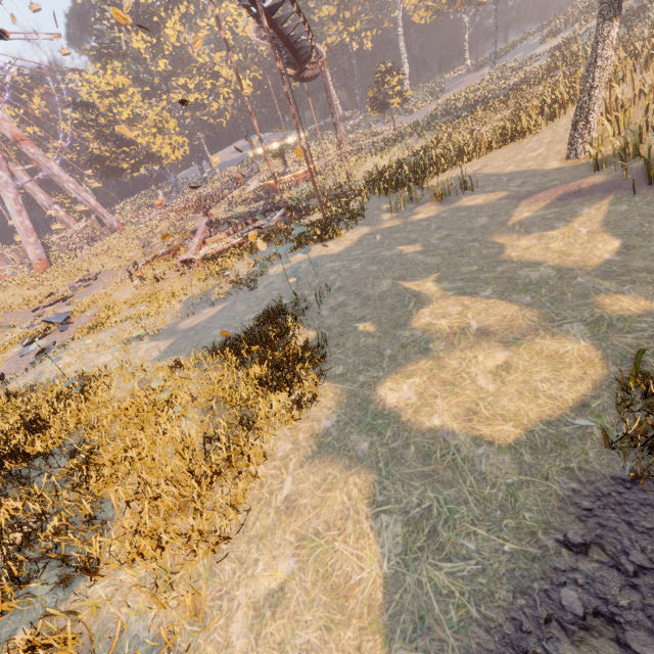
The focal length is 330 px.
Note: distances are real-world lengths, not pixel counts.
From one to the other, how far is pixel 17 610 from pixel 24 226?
52.9m

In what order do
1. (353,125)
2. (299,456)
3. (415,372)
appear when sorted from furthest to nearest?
(353,125)
(415,372)
(299,456)

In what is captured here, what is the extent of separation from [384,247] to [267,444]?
892 cm

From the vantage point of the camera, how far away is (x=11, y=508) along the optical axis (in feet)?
21.6

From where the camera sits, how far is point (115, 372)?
1077 cm

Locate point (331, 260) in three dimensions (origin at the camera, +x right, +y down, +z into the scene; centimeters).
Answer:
(19, -273, 1333)

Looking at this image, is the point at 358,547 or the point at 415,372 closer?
the point at 358,547

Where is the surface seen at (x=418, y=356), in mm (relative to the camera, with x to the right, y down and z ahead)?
(1909, 608, 6824)

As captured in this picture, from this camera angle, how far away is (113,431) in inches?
310

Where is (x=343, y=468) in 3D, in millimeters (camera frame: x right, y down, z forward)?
(268, 2247, 5191)

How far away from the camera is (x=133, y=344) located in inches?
498

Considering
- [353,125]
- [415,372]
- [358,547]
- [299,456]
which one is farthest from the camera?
[353,125]

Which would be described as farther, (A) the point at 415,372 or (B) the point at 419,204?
(B) the point at 419,204

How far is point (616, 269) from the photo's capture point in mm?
7199

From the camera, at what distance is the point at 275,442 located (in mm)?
6070

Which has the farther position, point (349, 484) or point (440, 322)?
point (440, 322)

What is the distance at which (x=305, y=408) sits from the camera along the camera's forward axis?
6574mm

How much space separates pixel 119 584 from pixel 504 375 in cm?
694

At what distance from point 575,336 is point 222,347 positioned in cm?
862

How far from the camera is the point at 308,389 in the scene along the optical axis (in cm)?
677

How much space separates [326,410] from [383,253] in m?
7.41

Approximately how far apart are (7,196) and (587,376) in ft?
195

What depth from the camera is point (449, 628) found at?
332 cm
